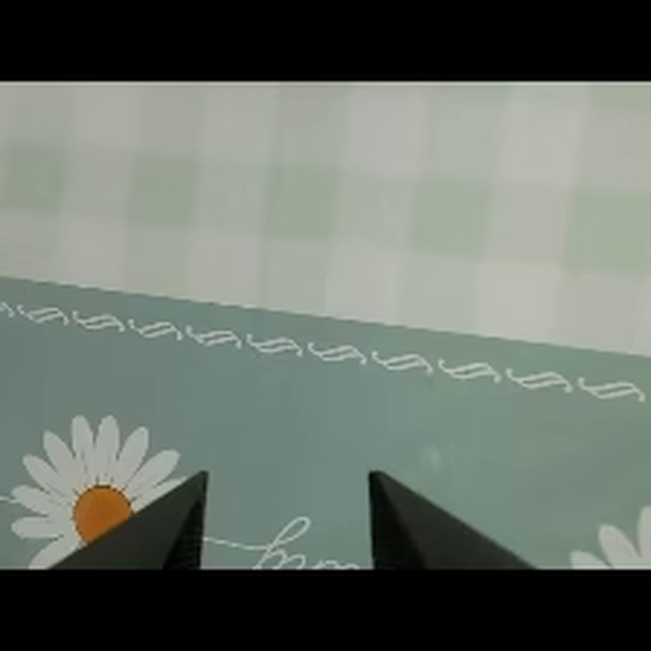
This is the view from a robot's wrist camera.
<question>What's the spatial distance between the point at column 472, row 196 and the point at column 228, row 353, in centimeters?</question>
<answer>Best guess: 15.6 cm.</answer>
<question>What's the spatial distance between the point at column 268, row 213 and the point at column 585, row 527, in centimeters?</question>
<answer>Best guess: 23.7 cm.</answer>
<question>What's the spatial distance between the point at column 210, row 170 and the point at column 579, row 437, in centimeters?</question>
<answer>Best guess: 24.3 cm.</answer>
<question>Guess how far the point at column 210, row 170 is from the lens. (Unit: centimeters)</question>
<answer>Roughly 36.7 cm.</answer>
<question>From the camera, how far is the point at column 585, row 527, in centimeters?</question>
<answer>Roughly 35.1 cm from the viewpoint.</answer>
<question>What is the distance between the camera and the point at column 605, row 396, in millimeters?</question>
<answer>I'd say 343 mm.</answer>
